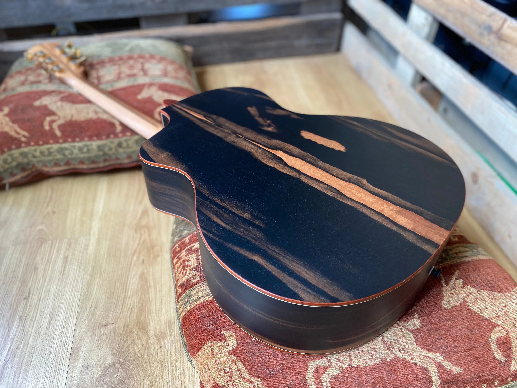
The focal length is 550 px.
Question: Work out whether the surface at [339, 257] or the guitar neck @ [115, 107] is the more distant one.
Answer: the guitar neck @ [115, 107]

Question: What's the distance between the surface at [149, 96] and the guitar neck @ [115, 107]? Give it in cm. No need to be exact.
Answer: 9cm

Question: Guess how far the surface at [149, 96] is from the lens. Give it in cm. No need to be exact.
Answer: 97cm

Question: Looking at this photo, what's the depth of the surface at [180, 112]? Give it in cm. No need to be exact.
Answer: 75cm

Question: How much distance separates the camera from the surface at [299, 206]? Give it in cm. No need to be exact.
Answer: 61cm

